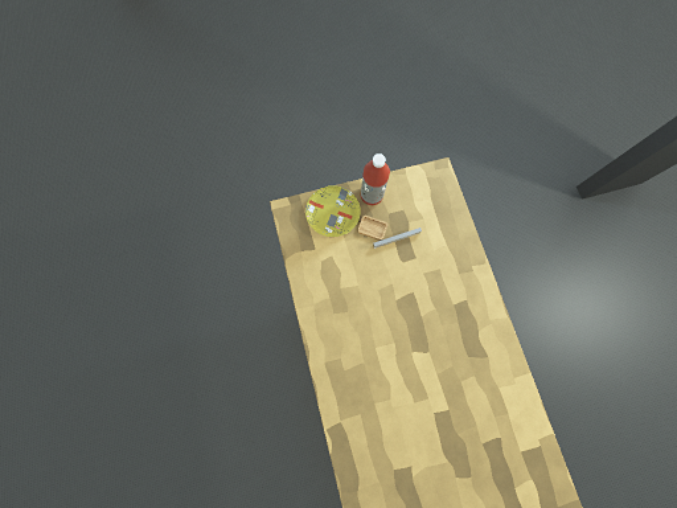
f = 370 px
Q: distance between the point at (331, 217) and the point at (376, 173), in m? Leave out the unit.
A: 0.211
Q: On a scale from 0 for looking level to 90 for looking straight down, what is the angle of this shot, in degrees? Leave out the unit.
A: 75
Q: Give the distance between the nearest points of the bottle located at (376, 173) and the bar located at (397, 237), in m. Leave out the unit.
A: 0.113
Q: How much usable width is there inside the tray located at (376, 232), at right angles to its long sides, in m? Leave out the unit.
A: 0.044
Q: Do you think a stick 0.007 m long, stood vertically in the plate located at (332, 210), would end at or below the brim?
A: Yes.
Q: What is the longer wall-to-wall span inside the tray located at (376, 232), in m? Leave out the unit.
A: 0.066
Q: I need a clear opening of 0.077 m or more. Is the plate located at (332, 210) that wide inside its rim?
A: Yes.
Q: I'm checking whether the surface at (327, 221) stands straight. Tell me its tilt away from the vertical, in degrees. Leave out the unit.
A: 90
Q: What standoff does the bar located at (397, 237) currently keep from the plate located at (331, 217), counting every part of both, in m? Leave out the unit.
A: 0.071
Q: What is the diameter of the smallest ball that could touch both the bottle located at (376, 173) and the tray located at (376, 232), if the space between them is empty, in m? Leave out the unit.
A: 0.039
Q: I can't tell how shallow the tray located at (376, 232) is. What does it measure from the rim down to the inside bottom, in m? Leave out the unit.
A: 0.008
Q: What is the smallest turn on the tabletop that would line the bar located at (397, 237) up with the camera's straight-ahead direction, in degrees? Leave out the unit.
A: 72
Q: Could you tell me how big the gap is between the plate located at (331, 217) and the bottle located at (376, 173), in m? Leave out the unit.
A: 0.016
